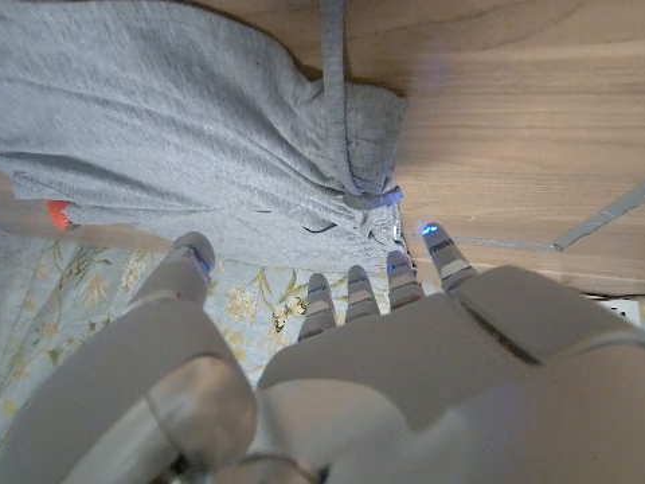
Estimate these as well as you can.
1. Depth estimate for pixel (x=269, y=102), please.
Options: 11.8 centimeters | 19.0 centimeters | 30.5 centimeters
19.0 centimeters
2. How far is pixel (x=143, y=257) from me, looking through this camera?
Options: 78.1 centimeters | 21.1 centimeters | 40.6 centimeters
78.1 centimeters
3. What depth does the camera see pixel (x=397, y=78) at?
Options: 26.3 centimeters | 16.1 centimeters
16.1 centimeters
